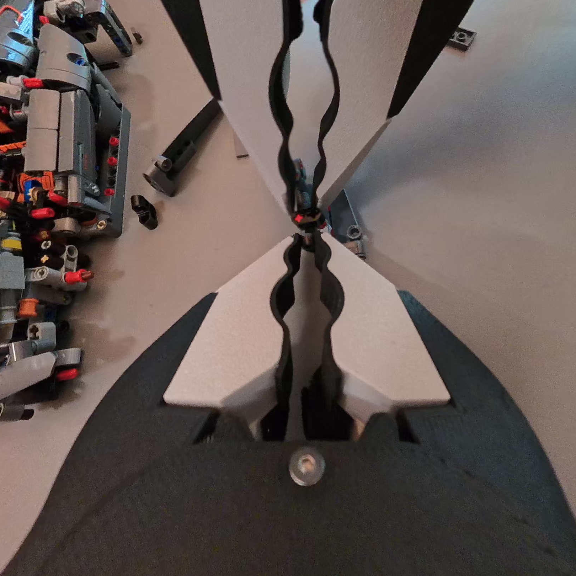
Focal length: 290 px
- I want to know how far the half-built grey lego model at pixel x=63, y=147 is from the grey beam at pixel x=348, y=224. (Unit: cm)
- Estimated: 15.8 centimeters.
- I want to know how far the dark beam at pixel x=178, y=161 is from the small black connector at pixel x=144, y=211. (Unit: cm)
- Estimated: 4.0 centimeters.
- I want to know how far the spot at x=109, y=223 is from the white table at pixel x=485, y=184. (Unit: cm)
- Estimated: 22.6 centimeters.
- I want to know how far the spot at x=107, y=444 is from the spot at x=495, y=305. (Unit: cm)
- Estimated: 16.7 centimeters.
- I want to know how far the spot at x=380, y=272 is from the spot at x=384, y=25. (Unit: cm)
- Estimated: 10.8 centimeters.
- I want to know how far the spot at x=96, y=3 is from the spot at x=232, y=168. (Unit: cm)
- Estimated: 16.0 centimeters.
